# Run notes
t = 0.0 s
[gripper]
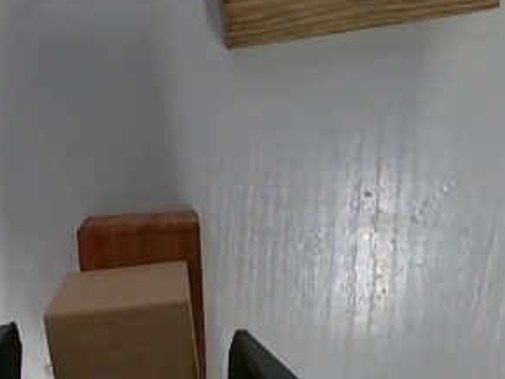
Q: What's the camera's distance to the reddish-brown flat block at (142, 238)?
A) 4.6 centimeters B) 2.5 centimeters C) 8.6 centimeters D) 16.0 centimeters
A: D)
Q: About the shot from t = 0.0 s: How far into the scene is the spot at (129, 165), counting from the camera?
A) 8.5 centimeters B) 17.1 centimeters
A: B)
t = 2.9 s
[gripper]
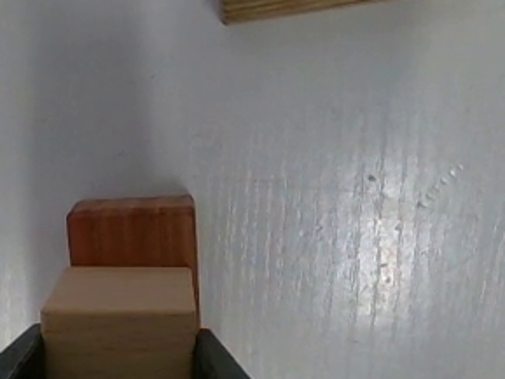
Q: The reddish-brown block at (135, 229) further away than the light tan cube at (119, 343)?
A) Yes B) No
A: A)
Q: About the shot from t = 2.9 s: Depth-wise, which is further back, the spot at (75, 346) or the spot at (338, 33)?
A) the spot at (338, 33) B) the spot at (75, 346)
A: A)
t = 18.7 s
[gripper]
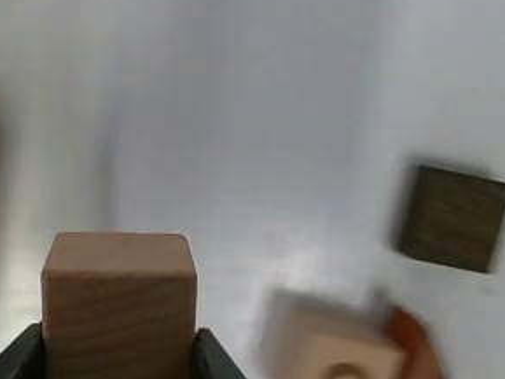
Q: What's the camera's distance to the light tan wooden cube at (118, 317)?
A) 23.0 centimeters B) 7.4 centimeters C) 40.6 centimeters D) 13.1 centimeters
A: D)
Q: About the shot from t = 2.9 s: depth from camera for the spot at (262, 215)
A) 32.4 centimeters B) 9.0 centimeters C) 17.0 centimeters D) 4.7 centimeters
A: C)
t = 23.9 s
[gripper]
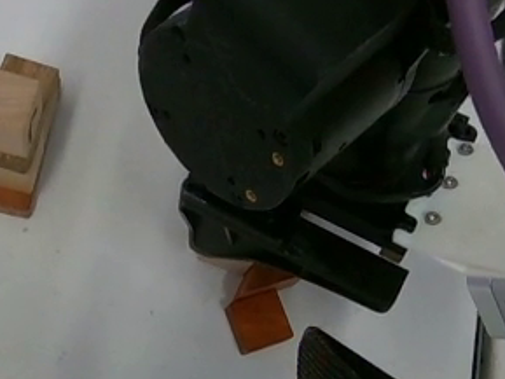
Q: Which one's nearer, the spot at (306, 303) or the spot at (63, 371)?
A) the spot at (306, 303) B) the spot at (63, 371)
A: B)
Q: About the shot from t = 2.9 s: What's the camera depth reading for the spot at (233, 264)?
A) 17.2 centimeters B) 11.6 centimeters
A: A)
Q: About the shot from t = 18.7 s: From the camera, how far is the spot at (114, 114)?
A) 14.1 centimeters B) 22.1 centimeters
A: B)
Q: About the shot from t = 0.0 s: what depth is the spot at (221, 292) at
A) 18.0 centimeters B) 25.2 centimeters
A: A)
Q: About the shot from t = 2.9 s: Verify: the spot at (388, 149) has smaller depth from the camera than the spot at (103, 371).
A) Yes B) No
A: B)
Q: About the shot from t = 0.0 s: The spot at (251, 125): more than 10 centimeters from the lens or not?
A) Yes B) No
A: A)
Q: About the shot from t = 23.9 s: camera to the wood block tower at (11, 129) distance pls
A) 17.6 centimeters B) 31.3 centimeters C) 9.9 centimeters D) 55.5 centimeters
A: B)
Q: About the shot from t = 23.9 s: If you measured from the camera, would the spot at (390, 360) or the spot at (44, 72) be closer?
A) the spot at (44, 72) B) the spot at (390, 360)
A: A)
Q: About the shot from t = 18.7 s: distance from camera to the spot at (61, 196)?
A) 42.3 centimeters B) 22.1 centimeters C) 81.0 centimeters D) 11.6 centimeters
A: B)
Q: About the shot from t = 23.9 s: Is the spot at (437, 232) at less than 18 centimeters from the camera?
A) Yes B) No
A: B)
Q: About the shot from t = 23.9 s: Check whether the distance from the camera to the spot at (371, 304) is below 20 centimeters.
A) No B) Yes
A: A)
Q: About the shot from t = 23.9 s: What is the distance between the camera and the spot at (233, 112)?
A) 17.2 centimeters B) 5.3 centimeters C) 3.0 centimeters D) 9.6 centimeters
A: A)
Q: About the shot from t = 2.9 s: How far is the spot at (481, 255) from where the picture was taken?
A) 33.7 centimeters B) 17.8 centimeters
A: B)
